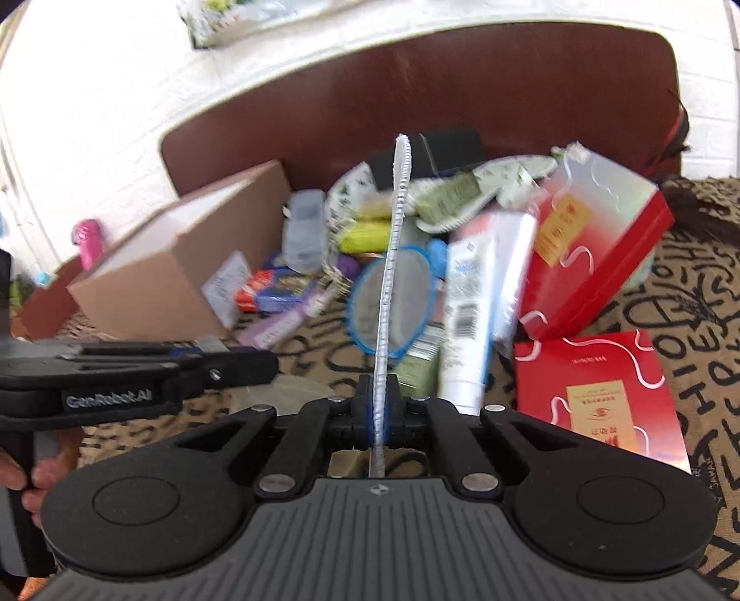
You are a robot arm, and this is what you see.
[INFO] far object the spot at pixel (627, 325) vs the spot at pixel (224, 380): the spot at pixel (627, 325)
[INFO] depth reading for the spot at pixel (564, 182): 0.23 meters
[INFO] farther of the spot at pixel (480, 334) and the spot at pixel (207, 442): the spot at pixel (480, 334)
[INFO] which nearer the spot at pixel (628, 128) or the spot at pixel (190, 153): the spot at pixel (628, 128)
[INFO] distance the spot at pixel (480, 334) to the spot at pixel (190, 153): 0.56 meters
